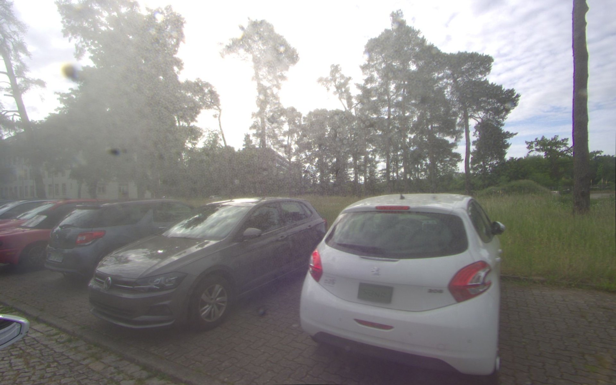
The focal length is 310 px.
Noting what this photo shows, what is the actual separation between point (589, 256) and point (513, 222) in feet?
13.4

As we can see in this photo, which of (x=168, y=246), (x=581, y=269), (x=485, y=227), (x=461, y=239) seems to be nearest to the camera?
(x=461, y=239)

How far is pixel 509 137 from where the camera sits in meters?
39.4

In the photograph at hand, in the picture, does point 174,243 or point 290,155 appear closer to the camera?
point 174,243

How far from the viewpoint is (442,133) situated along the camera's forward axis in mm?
45968

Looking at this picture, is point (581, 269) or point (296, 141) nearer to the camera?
point (581, 269)

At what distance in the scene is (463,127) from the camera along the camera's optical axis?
39.2m

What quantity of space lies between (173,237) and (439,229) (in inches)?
126

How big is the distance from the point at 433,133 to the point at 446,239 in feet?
145

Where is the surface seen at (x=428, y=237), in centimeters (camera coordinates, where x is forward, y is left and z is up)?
(270, -103, -32)

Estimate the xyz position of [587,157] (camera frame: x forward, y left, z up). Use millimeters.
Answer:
(11599, -10294, 1441)

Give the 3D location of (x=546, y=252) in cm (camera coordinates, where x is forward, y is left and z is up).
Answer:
(573, -433, -95)

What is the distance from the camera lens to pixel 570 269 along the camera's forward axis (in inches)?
198

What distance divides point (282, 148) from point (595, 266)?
184 feet

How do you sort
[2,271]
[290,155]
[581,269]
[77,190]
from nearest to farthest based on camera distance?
[581,269], [2,271], [290,155], [77,190]

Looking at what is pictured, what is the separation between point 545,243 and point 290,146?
51.0 metres

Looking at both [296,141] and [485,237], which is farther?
[296,141]

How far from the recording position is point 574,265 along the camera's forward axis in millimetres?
5183

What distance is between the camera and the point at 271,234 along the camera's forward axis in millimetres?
4615

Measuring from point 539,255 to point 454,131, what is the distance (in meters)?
44.0

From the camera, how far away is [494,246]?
3.00 meters

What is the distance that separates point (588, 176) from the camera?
11539 millimetres

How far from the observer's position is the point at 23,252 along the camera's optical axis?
6658 millimetres
